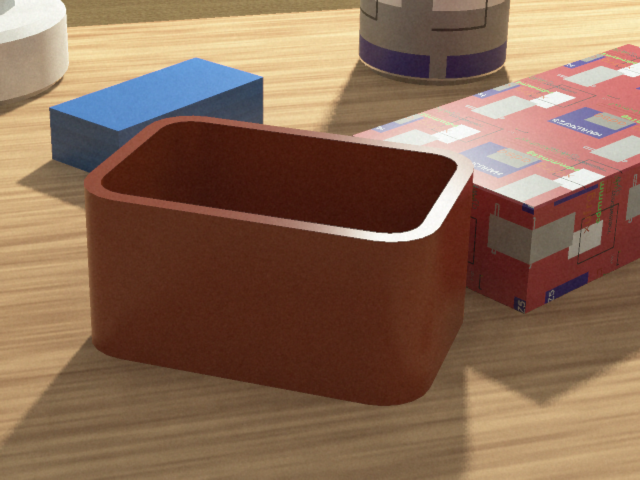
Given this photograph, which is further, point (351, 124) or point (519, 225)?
point (351, 124)

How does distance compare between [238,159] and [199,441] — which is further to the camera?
[238,159]

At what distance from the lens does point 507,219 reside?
509 millimetres

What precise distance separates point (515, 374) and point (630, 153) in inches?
4.36

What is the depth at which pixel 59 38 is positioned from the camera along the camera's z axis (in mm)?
710

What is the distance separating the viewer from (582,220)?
1.710 feet

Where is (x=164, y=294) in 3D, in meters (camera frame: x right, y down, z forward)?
(-0.048, 0.017, 0.467)

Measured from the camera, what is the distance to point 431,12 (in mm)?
710

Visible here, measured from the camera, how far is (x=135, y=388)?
1.531 ft

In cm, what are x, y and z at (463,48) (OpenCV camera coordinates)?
(6.9, -9.2, 71.9)

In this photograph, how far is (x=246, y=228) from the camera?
1.472 ft

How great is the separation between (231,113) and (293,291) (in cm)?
21.7

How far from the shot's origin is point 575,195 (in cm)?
51.3

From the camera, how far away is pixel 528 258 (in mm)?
507

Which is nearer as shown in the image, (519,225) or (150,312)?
(150,312)

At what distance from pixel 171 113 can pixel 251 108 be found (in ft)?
0.170

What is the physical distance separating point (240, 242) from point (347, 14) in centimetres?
40.5
